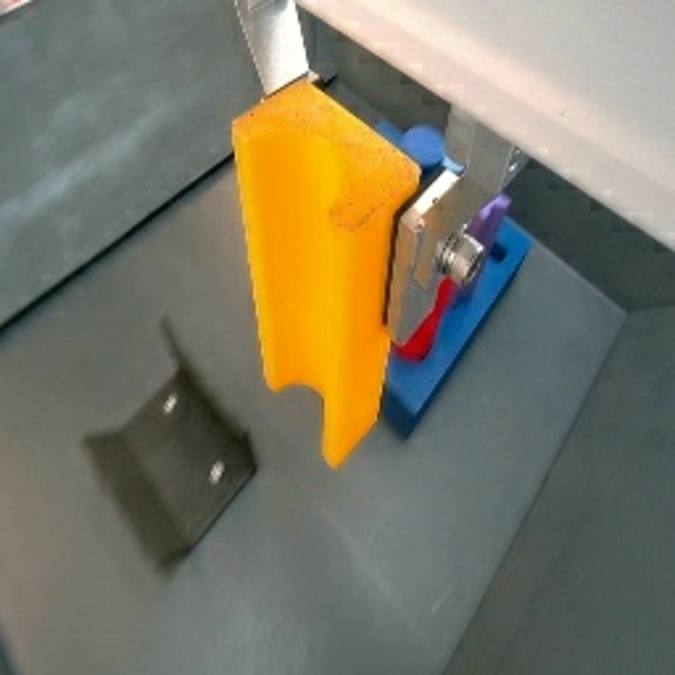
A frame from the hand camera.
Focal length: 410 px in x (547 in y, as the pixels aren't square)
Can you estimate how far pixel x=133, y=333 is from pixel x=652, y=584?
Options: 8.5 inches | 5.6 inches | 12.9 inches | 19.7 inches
19.7 inches
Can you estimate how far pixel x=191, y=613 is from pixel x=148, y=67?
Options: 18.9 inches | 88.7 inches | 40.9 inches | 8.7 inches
18.9 inches
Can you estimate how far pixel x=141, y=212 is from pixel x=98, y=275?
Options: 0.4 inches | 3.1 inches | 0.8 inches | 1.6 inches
3.1 inches
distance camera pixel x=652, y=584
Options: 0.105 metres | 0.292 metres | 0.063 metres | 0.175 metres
0.292 metres
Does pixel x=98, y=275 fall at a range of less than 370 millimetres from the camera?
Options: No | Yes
No
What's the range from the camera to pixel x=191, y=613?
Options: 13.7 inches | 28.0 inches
13.7 inches
